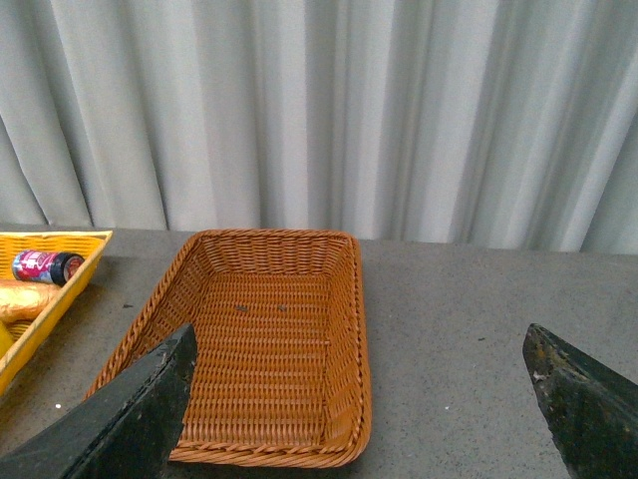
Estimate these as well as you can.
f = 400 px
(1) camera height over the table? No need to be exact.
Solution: Approx. 35 centimetres.
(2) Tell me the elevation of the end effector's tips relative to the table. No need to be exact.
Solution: Approx. 28 centimetres.
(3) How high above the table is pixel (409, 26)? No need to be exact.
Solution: Approx. 34 centimetres.
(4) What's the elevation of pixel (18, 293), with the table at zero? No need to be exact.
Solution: Approx. 4 centimetres.
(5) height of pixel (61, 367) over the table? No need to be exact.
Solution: Approx. 0 centimetres.
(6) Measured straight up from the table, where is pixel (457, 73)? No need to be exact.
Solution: Approx. 28 centimetres.
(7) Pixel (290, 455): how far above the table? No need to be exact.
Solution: Approx. 6 centimetres.
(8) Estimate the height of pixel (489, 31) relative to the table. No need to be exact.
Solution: Approx. 34 centimetres.
